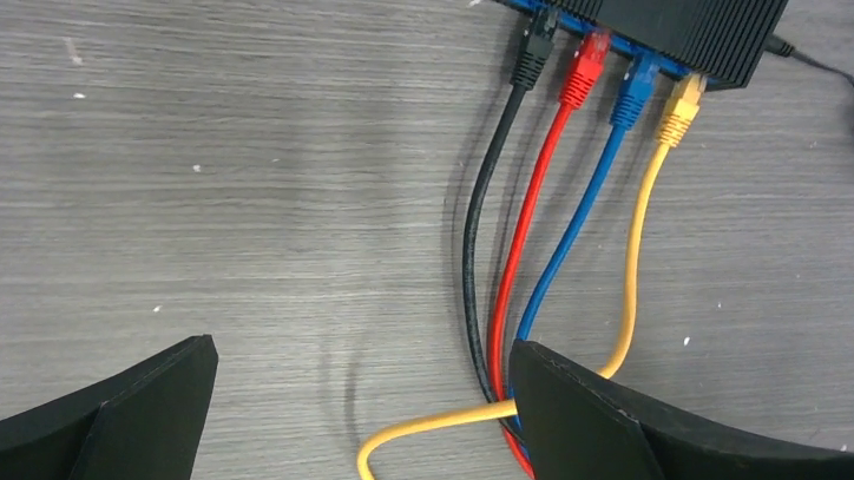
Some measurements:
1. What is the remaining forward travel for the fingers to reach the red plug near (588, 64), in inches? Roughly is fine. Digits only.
6
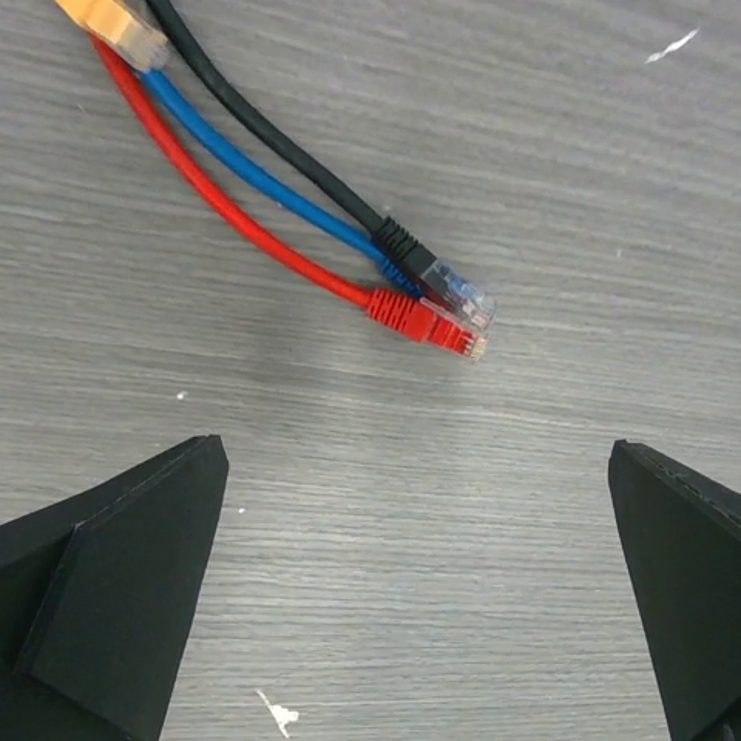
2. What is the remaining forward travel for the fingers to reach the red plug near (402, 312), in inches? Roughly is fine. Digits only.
3
